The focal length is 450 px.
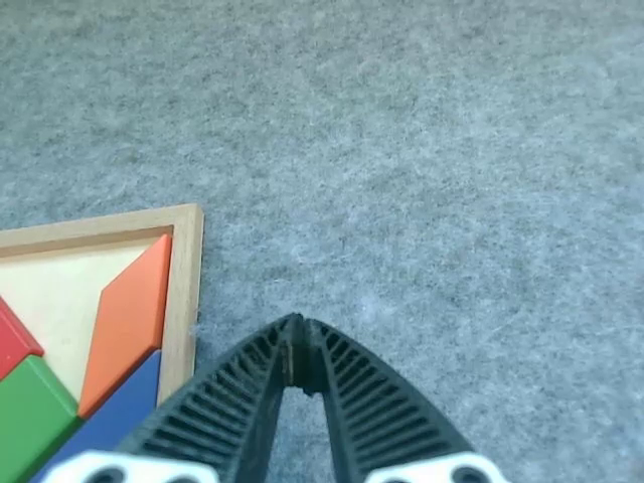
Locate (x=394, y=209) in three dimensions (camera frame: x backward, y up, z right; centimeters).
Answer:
(-19.4, 1.4, 2.5)

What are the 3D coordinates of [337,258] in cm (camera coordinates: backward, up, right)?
(-18.7, -0.7, 0.1)

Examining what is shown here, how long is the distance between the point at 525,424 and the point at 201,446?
0.364ft

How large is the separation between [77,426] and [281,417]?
0.073 metres

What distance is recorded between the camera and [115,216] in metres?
0.203

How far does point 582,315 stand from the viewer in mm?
162

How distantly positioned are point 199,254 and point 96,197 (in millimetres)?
71

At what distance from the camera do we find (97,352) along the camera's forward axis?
172 millimetres

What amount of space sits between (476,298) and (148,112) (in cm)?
19.1

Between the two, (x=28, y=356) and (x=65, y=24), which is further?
(x=65, y=24)

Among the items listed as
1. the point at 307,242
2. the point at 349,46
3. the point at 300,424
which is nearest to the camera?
the point at 300,424

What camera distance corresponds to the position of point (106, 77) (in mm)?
261

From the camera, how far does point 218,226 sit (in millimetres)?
202

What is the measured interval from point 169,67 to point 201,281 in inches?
5.44

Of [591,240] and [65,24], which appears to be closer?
[591,240]

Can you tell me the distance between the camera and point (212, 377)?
0.098 m

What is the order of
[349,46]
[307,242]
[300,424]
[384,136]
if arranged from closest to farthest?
[300,424]
[307,242]
[384,136]
[349,46]

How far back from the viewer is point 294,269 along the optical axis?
18.7 cm

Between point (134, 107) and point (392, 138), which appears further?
point (134, 107)

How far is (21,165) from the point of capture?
0.238 metres

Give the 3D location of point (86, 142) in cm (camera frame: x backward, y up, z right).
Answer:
(-23.9, 5.2, -13.1)

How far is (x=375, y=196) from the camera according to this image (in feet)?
0.649

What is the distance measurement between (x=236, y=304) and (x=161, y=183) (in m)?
0.077
